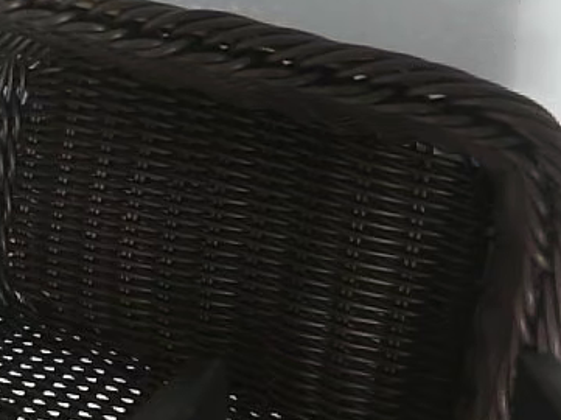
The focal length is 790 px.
which one is more distant pixel (x=55, y=297) or pixel (x=369, y=408)
=> That would be pixel (x=55, y=297).
quick q: pixel (x=118, y=101) under 0.73 m from the cam? Write 1 for yes and 0 for no.
=> 1
Can you tell how far pixel (x=137, y=305) is from the camera? Roughly is fine.
=> Approximately 0.38 m.
Work out whether pixel (x=14, y=248) or pixel (x=285, y=17) is the more distant one.
=> Pixel (x=14, y=248) is further away.
